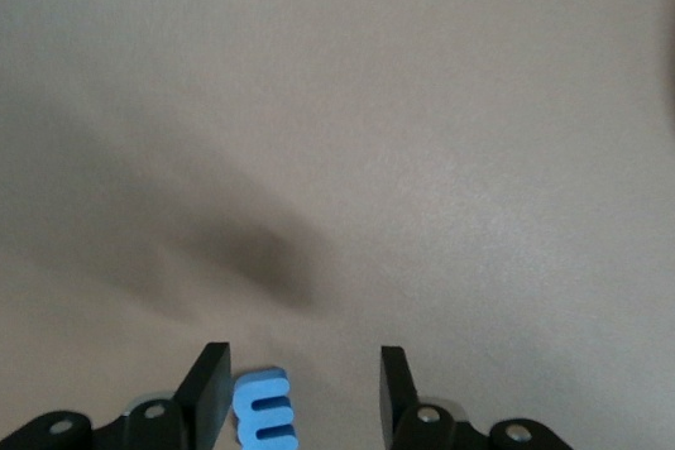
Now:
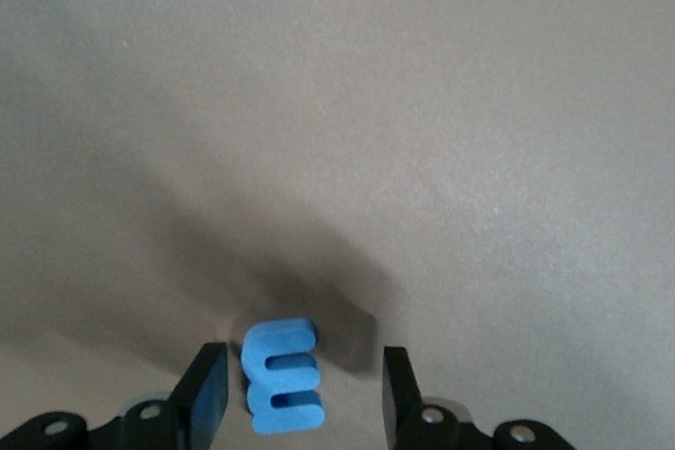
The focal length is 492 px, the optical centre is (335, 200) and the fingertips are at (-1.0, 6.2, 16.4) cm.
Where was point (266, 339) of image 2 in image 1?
[250, 388]
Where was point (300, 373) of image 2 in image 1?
[278, 412]
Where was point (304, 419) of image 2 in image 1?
[282, 446]
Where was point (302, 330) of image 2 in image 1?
[279, 379]
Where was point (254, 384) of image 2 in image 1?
[243, 422]
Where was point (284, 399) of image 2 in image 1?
[267, 432]
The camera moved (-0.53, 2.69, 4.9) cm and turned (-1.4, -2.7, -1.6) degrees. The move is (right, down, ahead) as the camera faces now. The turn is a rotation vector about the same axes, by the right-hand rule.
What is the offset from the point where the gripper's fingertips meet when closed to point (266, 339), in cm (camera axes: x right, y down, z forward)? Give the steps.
Match in image 1: (250, 388)
Lens distortion: small
Corrected for the turn = (250, 388) rotated by (1.4, 2.7, 1.6) degrees = (269, 371)
Shift in y = 371 − 339 = 32 px
Pixels from centre = 371 − 200 = 171 px
Depth = (focal length × move down − pixels from centre × move ahead) / shift = (492 × 2.69 − 171 × 4.9) / 32 = (1323.48 − 837.9) / 32 = 485.58 / 32 = 15.2 cm
Right of the camera = (x − centre x) × depth / focal length = (266 − 335) × 15.2 / 492 = -2.1 cm
Down from the camera = (y − centre y) × depth / focal length = (339 − 200) × 15.2 / 492 = 4.3 cm
From the fingertips = (right, down, depth) − fingertips = (-2.1, 4.3, 15.2) − (-1.0, 6.2, 16.4) = (-1.1, -1.9, -1.2) cm
Would closing now pinch that exact spot? no
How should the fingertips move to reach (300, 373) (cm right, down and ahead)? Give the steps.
Match in image 1: (278, 412)
Lens distortion: small
Corrected for the turn = (278, 412) rotated by (1.4, 2.7, 1.6) degrees = (296, 396)
Shift in y = 396 − 373 = 23 px
Pixels from centre = 396 − 200 = 196 px
Depth = (focal length × move down − pixels from centre × move ahead) / shift = (492 × 2.69 − 196 × 4.9) / 23 = (1323.48 − 960.4) / 23 = 363.08 / 23 = 15.8 cm
Right of the camera = (x − centre x) × depth / focal length = (300 − 335) × 15.8 / 492 = -1.1 cm
Down from the camera = (y − centre y) × depth / focal length = (373 − 200) × 15.8 / 492 = 5.6 cm
From the fingertips = (right, down, depth) − fingertips = (-1.1, 5.6, 15.8) − (-1.0, 6.2, 16.4) = (-0.1, -0.6, -0.6) cm
Would closing now pinch that exact spot? yes
